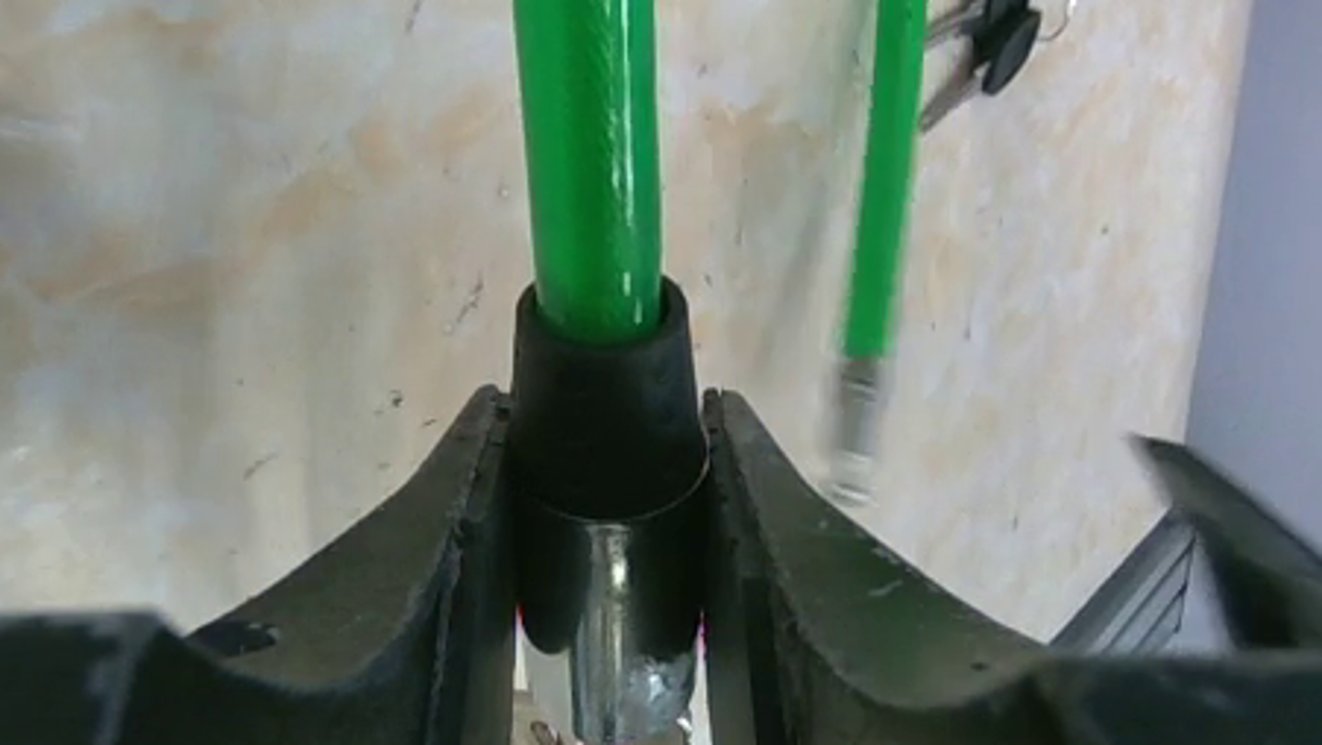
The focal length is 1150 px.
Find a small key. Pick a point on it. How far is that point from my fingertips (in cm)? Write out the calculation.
Where the fingertips would meet: pixel (617, 422), depth ~ 14.9 cm
Small key: pixel (1001, 45), depth ~ 33.8 cm
Forward = object depth - fingertip depth = 33.8 - 14.9 = 18.9 cm
Right of the fingertips ~ 11.5 cm
Down from the fingertips ~ -8.7 cm
Straight-line distance = sqrt(forward**2 + right**2 + down**2) = sqrt(18.9**2 + 11.5**2 + (-8.7)**2) = 23.8 cm
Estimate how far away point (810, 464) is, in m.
0.315
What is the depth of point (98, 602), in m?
0.157
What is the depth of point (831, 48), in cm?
28.4
